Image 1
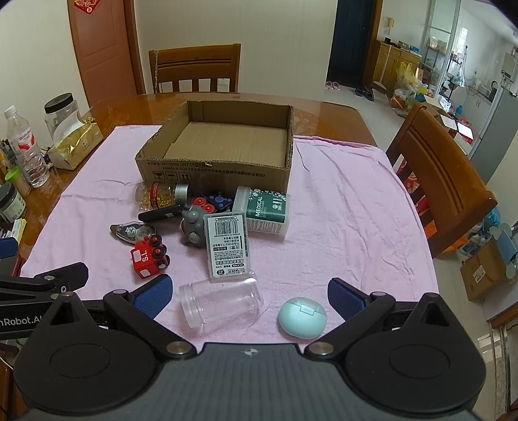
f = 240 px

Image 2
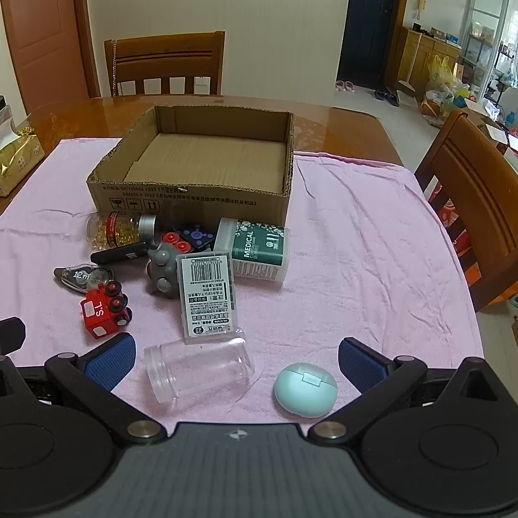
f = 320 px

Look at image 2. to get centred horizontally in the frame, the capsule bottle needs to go right.
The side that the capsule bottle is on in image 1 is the left.
